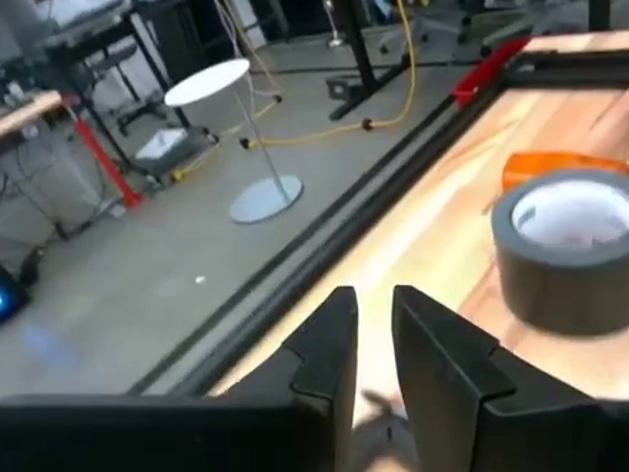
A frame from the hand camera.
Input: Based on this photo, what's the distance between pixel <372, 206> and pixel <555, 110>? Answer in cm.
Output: 28.2 centimetres
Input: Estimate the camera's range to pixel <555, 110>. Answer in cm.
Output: 57.9 centimetres
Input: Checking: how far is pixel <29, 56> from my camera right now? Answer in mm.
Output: 2871 millimetres
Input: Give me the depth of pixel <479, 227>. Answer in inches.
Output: 17.7 inches
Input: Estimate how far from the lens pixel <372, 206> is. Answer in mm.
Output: 512 millimetres
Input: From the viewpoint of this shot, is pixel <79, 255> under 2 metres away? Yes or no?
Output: No
